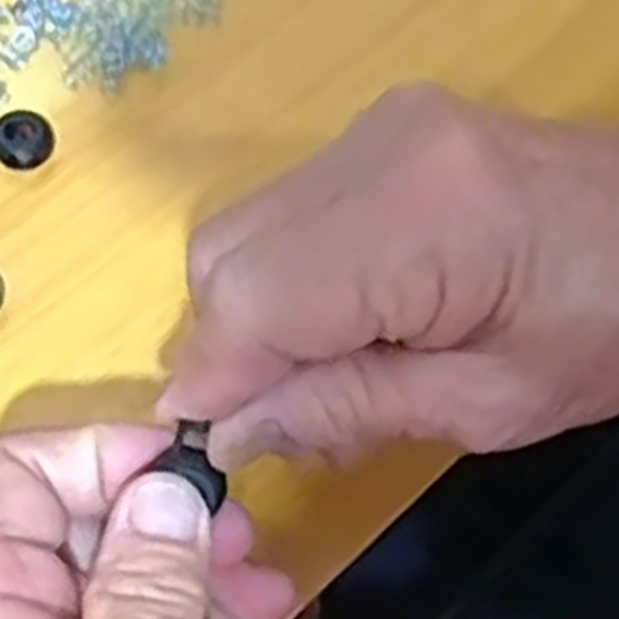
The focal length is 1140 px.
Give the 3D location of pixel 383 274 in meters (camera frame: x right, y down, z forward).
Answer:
(0.013, -0.006, 0.211)

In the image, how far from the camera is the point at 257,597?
26.8 cm

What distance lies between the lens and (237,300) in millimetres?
220

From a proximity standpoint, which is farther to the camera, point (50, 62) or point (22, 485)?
point (50, 62)

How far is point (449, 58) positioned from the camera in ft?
1.222

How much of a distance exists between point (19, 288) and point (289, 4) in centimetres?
12.9

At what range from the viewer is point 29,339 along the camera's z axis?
0.320 meters

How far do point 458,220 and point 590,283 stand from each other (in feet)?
0.098

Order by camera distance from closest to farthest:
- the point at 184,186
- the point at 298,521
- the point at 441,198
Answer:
the point at 441,198, the point at 298,521, the point at 184,186

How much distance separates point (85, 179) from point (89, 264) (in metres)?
0.028

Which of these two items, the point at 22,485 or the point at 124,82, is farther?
the point at 124,82

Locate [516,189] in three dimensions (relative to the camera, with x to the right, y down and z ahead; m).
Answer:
(0.037, -0.022, 0.211)

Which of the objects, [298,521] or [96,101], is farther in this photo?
[96,101]

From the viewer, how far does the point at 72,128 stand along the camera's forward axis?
0.344 m

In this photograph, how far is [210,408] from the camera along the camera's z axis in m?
0.245

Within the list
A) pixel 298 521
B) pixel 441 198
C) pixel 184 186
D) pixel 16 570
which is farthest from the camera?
pixel 184 186

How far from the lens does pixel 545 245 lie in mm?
214

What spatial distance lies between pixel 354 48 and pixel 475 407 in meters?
0.170

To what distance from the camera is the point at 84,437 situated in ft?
0.841

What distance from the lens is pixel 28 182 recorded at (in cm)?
33.8

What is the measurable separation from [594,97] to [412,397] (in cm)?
17.7

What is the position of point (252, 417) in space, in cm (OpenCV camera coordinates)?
(-1.2, 2.3, 24.5)

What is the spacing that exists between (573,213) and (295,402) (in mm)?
69
